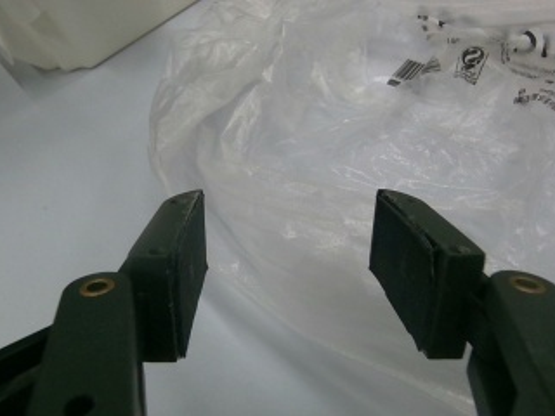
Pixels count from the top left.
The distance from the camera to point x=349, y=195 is 19.5 cm.
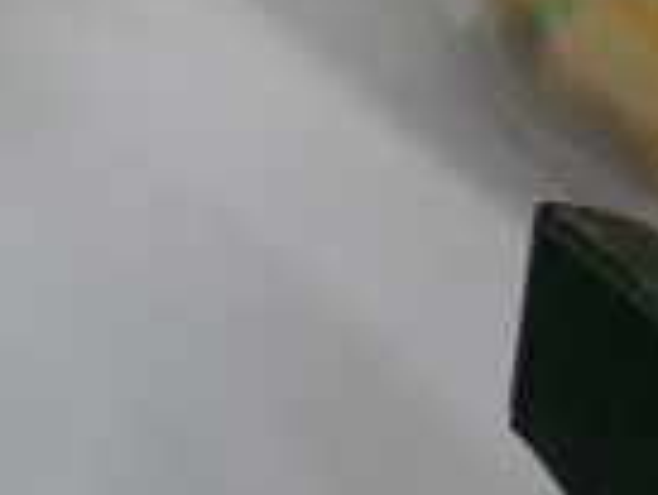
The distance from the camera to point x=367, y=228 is 21.6 cm.
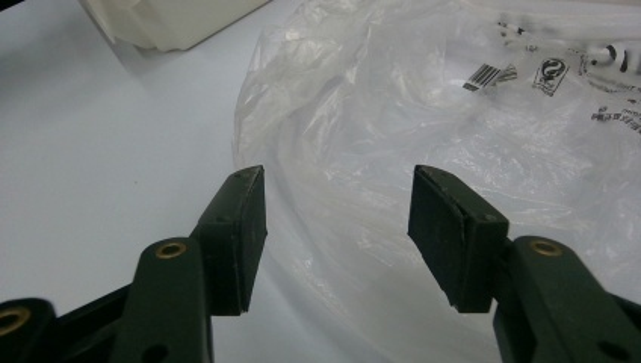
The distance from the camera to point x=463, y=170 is 18.1 cm.
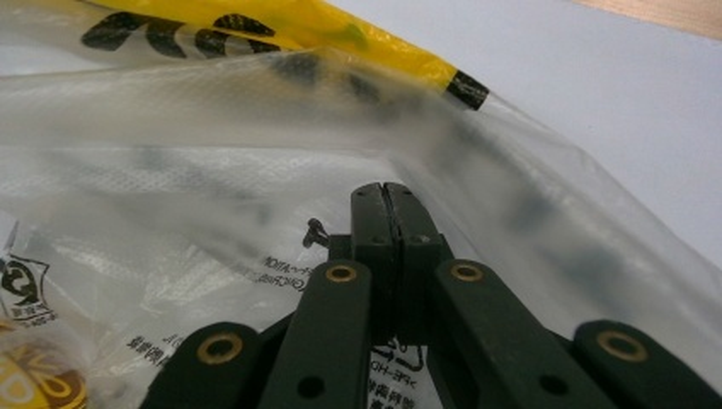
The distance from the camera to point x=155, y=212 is 12.6 cm.
